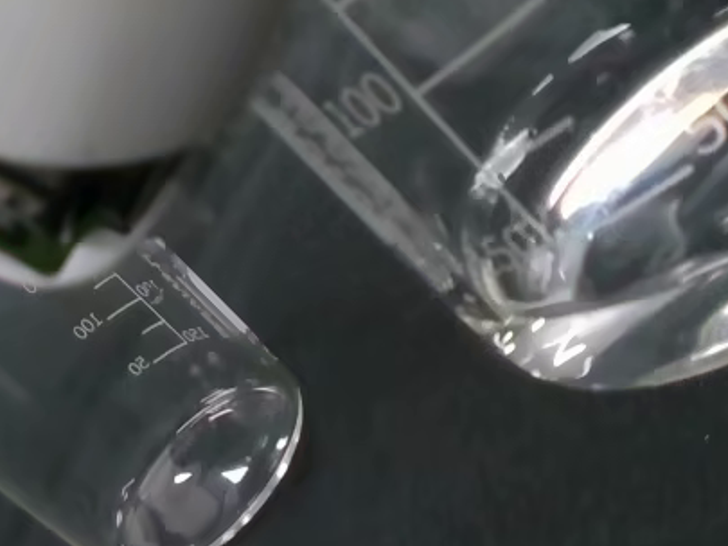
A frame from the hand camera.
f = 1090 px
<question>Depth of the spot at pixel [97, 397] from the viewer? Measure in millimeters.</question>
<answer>It's about 222 mm away.</answer>
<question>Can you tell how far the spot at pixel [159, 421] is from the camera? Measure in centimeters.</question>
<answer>23.1 cm or so.</answer>
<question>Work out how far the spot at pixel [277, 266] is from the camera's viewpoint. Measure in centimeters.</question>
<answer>Roughly 31.2 cm.</answer>
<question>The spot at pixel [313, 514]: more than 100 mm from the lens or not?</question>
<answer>Yes.</answer>
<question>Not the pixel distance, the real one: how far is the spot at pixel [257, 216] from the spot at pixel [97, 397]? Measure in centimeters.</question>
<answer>I'd say 13.6 cm.</answer>
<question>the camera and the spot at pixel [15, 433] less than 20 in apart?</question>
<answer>Yes.</answer>
